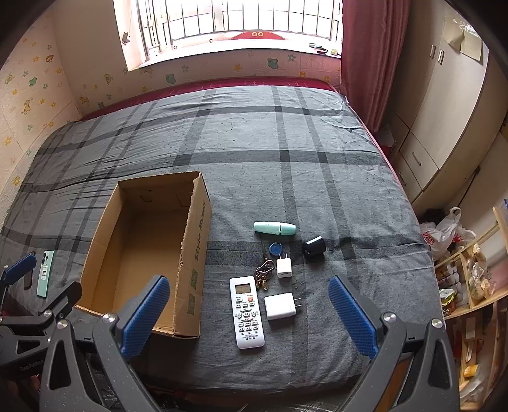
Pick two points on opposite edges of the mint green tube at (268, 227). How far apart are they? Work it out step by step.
Physical size ~ 8.9 cm
Endpoints: (253, 226), (296, 230)
Apparent size = sqrt((296 - 253)**2 + (230 - 226)**2) = 43 px
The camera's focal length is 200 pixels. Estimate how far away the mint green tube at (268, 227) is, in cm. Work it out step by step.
Depth = focal length * physical size / apparent size = 200 * 8.9 / 43 = 41.4 cm
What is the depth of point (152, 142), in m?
0.626
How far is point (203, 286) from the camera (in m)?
0.353
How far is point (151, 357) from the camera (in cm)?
26.8
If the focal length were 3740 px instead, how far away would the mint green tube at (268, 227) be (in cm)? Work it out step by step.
Depth = focal length * physical size / apparent size = 3740 * 8.9 / 43 = 774.1 cm
